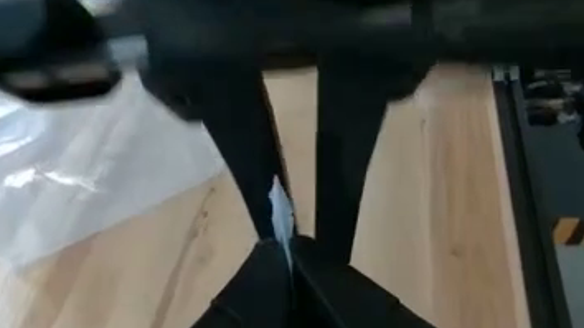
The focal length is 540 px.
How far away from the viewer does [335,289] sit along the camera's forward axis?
0.263ft

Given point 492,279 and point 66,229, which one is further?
point 66,229

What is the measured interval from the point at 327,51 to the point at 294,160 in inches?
13.10

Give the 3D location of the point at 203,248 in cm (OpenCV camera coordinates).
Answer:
(-6.9, 6.5, 41.1)

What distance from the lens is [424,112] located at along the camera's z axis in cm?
47.7

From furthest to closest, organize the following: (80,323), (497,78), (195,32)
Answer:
(497,78)
(80,323)
(195,32)

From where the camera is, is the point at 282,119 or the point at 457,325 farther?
the point at 282,119

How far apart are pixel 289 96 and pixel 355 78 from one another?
40.0 cm

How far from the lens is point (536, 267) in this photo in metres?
0.353

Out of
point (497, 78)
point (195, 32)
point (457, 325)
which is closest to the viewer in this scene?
point (195, 32)

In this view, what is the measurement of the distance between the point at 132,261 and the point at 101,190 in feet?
0.207

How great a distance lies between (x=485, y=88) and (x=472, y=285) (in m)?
0.205

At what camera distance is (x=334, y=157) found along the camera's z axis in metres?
0.136

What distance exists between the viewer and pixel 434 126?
0.463 meters

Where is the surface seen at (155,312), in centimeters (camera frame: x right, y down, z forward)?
(-9.8, 10.7, 37.5)

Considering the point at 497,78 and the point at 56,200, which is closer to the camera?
the point at 56,200

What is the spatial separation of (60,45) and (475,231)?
31.7 cm

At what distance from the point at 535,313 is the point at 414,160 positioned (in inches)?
5.85

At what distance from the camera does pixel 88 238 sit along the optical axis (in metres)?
0.442

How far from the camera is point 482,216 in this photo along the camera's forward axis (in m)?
0.388

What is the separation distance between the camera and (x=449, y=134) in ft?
1.485

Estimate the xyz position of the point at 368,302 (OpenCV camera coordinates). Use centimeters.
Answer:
(1.1, 1.9, 7.6)

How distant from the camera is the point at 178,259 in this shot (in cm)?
40.6
